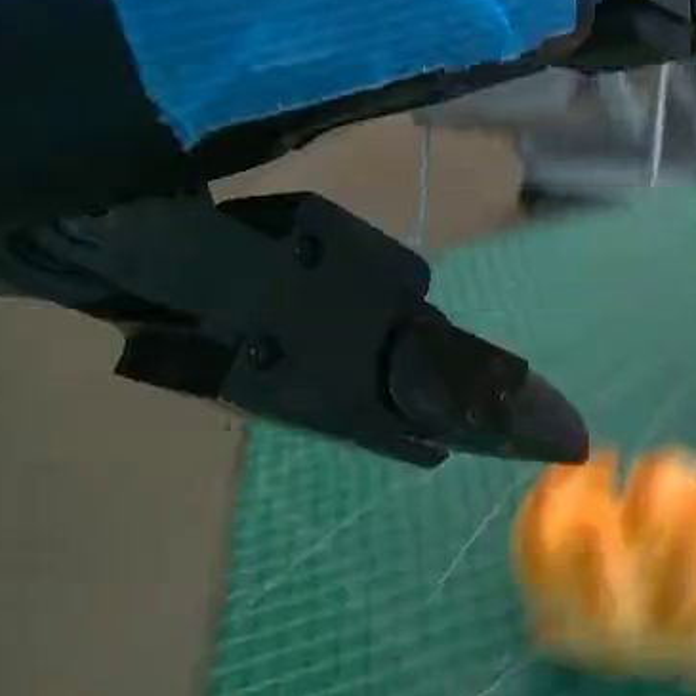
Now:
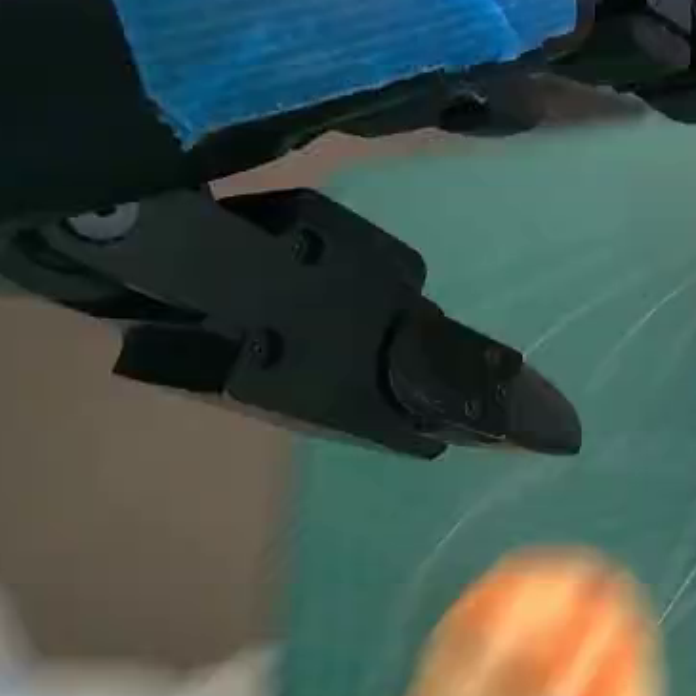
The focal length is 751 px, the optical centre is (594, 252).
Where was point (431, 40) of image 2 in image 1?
on the gripper
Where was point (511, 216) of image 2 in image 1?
[492, 316]
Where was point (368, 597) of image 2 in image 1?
out of view
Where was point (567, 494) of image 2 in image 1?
[586, 672]
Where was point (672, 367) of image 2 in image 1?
hidden
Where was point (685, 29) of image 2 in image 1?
on the gripper
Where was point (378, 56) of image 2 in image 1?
on the gripper
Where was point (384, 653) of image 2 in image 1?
out of view
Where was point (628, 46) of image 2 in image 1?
on the gripper
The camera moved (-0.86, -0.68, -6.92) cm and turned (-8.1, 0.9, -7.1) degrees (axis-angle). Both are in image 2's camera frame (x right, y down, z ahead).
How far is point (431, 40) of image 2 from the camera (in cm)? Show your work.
Match in image 1: it moves with the camera, so can't triangulate
Depth ≈ 6.5 cm
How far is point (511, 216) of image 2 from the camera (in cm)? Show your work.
Match in image 1: (492, 316)
Lens distortion: small
With the camera's turn undone = (492, 316) rotated by (8.1, -0.9, 7.1) degrees = (479, 196)
Parallax in x = 479 - 511 = -32 px
Pixels from centre = 479 - 594 = -115 px
Depth = (focal length * move right - pixels from centre * move ahead) / parallax = (751 * (-0.86) - (-115) * (-6.92)) / (-32) = (-645.86 - 795.8) / (-32) = -1441.66 / (-32) = 45.1 cm
